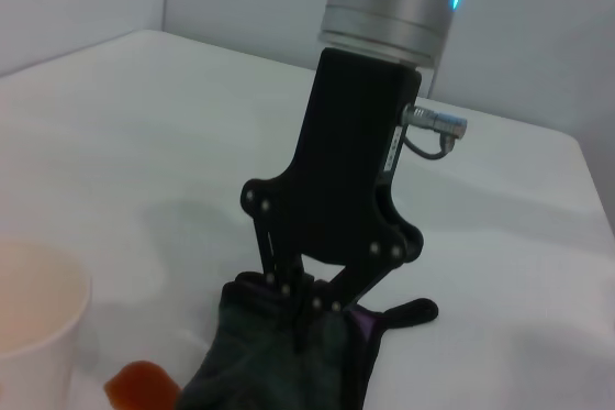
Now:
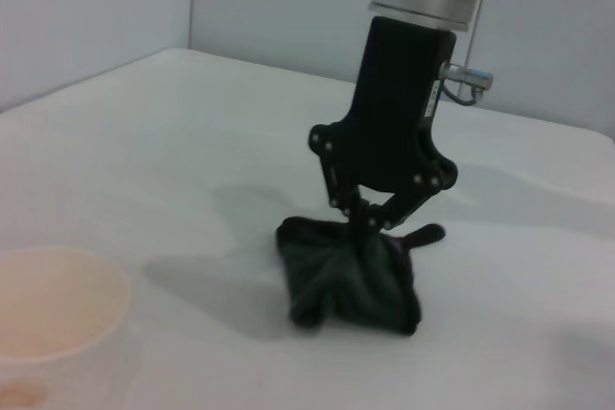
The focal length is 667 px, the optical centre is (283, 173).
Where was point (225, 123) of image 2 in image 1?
[196, 110]
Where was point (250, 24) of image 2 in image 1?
[226, 9]
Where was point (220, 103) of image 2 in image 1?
[191, 89]
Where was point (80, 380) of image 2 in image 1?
[35, 382]
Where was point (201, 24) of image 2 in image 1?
[175, 6]
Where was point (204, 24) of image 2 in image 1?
[178, 6]
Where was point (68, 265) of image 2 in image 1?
[27, 260]
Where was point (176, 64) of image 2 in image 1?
[148, 46]
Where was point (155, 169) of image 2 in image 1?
[122, 156]
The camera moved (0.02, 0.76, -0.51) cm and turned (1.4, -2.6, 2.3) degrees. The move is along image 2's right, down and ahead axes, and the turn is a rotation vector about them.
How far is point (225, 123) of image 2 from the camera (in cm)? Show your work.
Same point in image 1: (196, 110)
Lens distortion: small
Without the rotation = (196, 110) rotated by (-1.4, 2.6, -2.3) degrees = (225, 130)
Disparity in y = 130 - 123 = 7 px, too small to triangulate
Estimated depth: about 69.8 cm
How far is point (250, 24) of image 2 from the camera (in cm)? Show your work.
Same point in image 1: (226, 9)
Lens distortion: small
Without the rotation = (226, 9) rotated by (-1.4, 2.6, -2.3) degrees = (250, 28)
Disparity in y = 28 - 24 = 4 px, too small to triangulate
Estimated depth: about 94.9 cm
